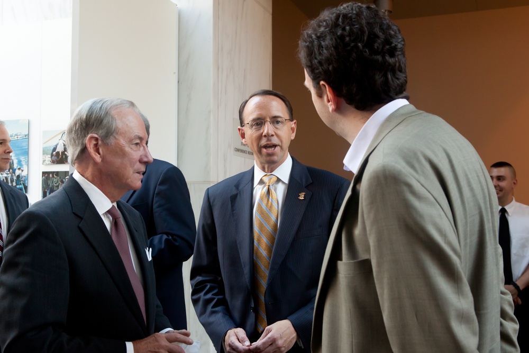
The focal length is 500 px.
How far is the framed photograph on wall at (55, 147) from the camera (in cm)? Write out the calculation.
Edges: (55, 130), (55, 164)
Real size ≈ 35.3 cm
Size in pixels = 164 - 130 = 34 px
Depth = focal length × real size / size in pixels = 500 × 35.3 / 34 = 519.1 cm
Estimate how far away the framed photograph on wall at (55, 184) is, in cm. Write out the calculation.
Edges: (42, 174), (69, 174)
Real size ≈ 27.9 cm
Size in pixels = 69 - 42 = 27 px
Depth = focal length × real size / size in pixels = 500 × 27.9 / 27 = 516.7 cm
